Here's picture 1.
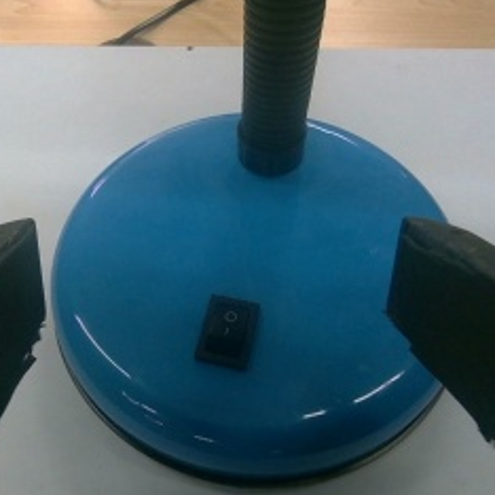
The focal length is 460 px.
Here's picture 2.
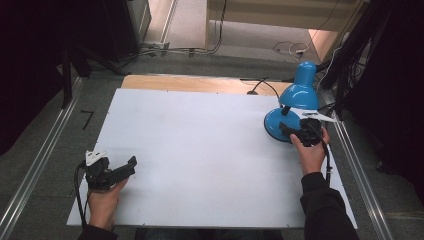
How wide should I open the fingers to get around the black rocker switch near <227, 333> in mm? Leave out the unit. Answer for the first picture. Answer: 15
